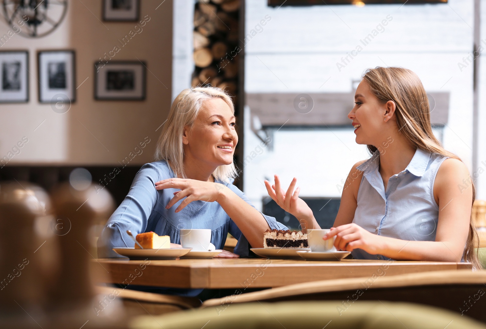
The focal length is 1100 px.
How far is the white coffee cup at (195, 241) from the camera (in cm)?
340.2
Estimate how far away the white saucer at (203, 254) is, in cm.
334.0
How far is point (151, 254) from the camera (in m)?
3.259
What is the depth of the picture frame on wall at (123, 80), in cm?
818.1
